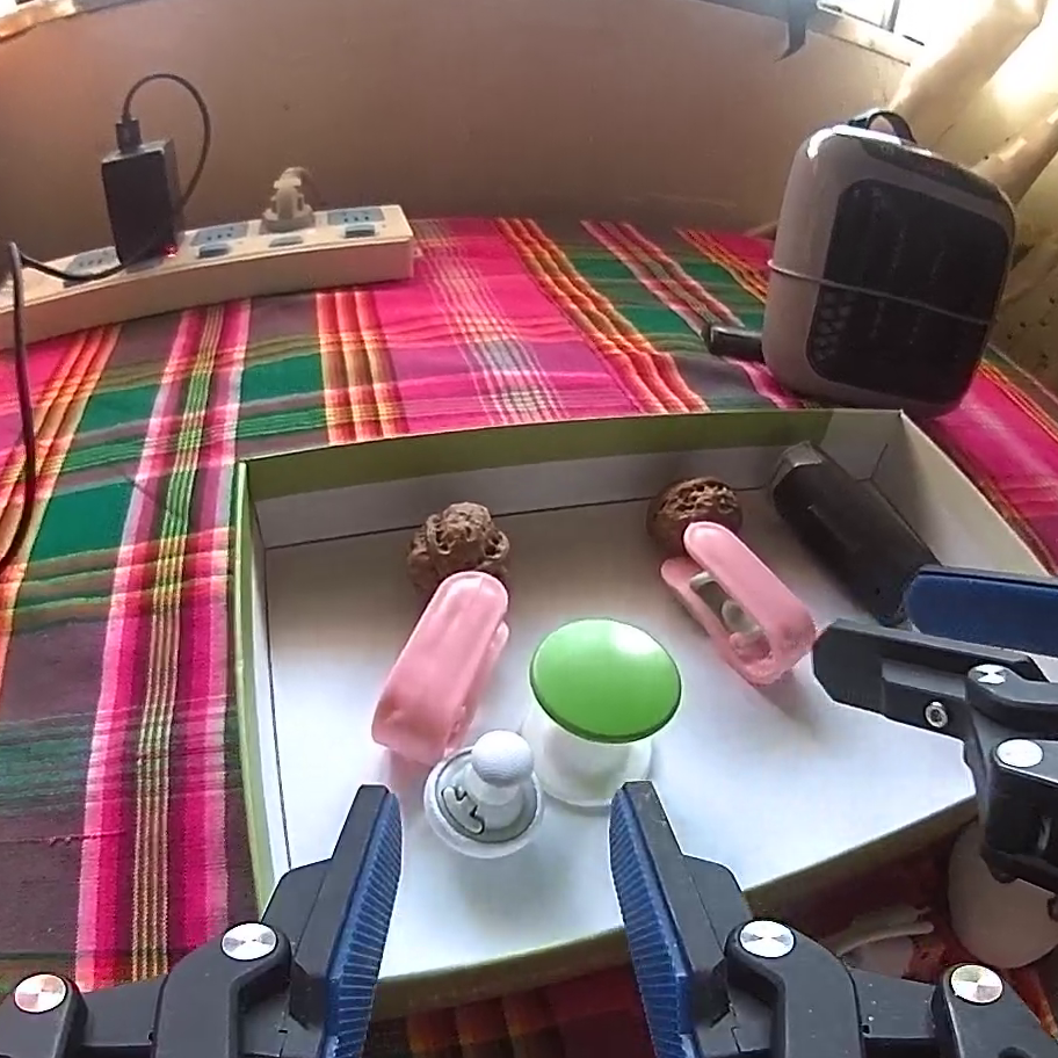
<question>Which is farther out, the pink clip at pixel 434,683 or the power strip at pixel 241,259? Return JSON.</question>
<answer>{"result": "power strip"}</answer>
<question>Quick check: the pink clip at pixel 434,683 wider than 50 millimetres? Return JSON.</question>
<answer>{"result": false}</answer>
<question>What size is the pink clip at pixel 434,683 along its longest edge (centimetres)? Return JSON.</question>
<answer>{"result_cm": 4.8}</answer>
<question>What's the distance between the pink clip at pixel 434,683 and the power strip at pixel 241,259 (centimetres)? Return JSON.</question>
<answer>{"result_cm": 29.8}</answer>
